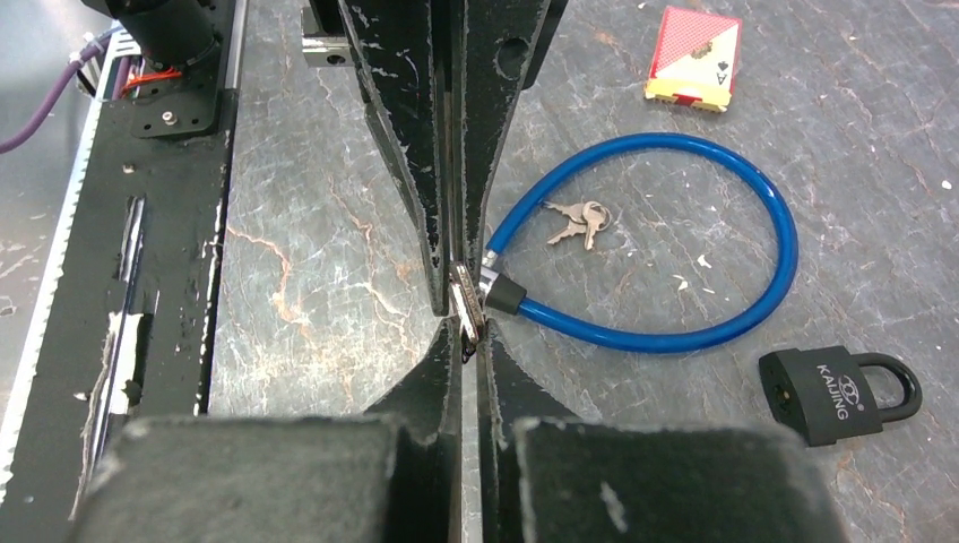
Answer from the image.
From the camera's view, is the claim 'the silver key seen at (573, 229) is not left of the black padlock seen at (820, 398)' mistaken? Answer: Yes
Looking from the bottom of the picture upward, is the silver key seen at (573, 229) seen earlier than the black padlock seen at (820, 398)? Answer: No
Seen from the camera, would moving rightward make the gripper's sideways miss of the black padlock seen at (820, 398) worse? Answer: No
